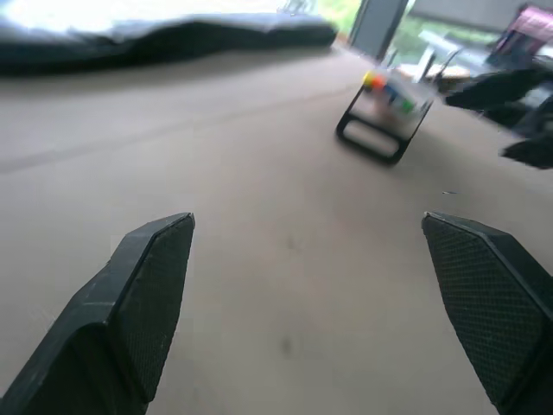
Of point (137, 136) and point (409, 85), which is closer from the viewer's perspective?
point (137, 136)

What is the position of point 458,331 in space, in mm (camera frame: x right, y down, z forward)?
(44, 30, 82)

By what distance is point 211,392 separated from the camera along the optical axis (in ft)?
0.421

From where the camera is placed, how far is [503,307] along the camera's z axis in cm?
6.7

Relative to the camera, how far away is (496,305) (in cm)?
6.8

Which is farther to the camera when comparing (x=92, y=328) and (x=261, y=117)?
(x=261, y=117)

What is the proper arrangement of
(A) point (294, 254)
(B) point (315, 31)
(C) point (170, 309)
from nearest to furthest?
(C) point (170, 309), (A) point (294, 254), (B) point (315, 31)

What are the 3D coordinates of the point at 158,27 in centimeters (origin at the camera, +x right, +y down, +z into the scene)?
(-13.9, -21.1, 39.2)

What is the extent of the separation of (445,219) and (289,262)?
0.132 m

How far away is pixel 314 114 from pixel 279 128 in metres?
0.068

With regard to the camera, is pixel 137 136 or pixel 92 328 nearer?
pixel 92 328

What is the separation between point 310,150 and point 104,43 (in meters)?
0.239

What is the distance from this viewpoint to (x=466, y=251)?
0.080 m

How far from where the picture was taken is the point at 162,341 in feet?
0.243

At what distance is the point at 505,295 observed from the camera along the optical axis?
6.6cm

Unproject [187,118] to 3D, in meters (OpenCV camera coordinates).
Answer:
(-0.084, -0.084, 0.315)

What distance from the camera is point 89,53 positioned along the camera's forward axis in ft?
1.092

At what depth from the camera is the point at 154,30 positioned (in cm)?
38.8

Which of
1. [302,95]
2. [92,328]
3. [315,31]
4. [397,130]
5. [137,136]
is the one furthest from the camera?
[315,31]

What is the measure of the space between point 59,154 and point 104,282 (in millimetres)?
213

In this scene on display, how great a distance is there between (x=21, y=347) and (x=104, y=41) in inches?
12.56

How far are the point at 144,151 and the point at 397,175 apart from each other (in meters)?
0.233

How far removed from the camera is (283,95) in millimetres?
414
